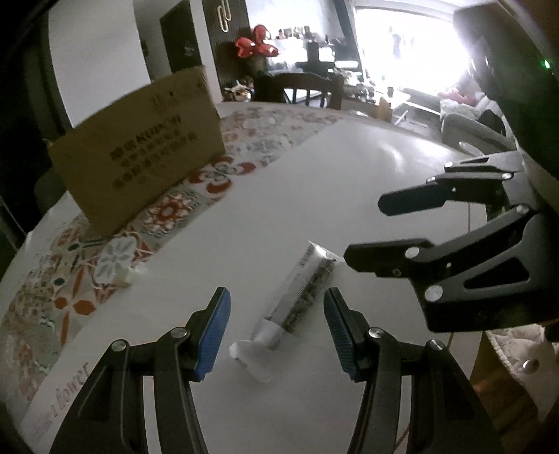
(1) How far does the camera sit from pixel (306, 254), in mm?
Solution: 161
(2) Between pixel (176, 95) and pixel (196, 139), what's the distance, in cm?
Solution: 7.5
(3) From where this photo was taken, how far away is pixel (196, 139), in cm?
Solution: 26.7
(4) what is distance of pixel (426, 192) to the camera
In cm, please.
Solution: 11.9
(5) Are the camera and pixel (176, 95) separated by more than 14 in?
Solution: No
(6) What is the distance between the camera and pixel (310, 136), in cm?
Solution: 33.3
